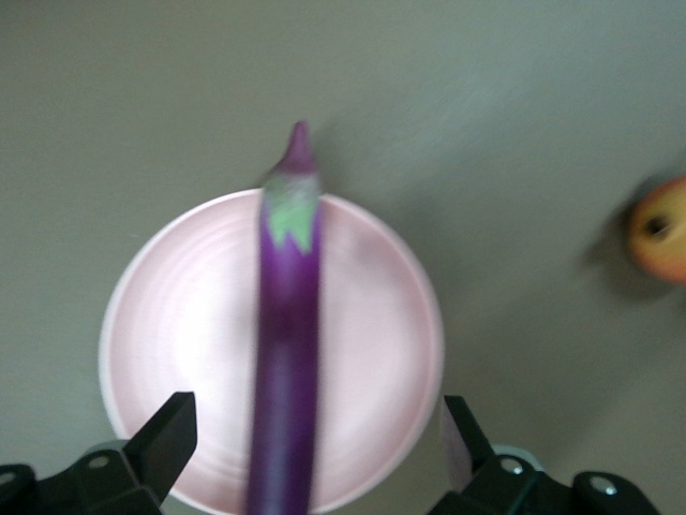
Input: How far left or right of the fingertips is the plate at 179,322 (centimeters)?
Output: Left by 9.3 cm.
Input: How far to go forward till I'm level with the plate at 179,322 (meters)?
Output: 0.093 m.
